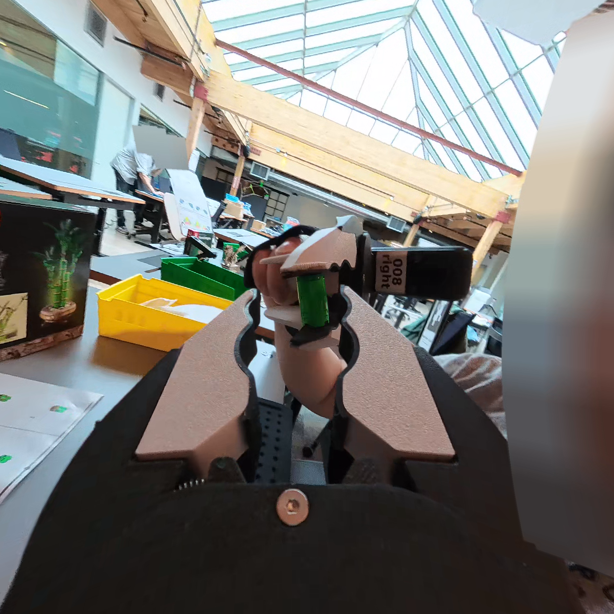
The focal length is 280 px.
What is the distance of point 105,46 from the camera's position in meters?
4.799

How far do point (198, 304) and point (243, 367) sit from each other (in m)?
0.776

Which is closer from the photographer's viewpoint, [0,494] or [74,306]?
[0,494]

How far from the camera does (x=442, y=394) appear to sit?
7.7 centimetres

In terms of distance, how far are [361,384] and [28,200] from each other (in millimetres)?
605

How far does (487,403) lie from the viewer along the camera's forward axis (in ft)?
1.110

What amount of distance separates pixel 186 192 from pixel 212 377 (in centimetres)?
168.7

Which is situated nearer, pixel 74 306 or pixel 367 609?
pixel 367 609

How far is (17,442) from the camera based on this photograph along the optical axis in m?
0.338

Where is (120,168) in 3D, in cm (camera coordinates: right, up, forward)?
(-270.0, 198.5, 398.8)

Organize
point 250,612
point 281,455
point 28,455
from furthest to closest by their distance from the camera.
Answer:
point 281,455, point 28,455, point 250,612

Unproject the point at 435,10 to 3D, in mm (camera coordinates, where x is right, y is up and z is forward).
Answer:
(2207, 5117, 4989)

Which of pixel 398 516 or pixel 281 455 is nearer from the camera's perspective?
pixel 398 516

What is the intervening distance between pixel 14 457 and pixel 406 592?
0.485 m

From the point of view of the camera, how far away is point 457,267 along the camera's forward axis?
22.6cm

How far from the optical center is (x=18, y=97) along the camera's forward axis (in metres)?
3.833

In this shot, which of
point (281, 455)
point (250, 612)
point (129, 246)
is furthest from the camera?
point (129, 246)

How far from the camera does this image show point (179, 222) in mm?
1400

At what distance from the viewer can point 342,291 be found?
127 mm

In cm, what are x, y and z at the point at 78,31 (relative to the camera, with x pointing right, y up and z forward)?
(-352.2, 422.7, 429.9)

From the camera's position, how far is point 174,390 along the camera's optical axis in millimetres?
77

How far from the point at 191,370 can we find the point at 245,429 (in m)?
0.026
